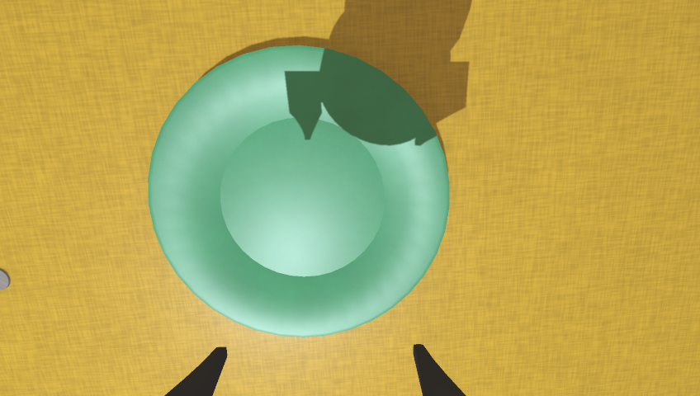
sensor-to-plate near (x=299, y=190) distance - 287 mm
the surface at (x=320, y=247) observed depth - 300 mm
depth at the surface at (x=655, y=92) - 284 mm
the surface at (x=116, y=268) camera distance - 301 mm
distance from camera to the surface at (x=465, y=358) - 336 mm
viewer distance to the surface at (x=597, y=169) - 297 mm
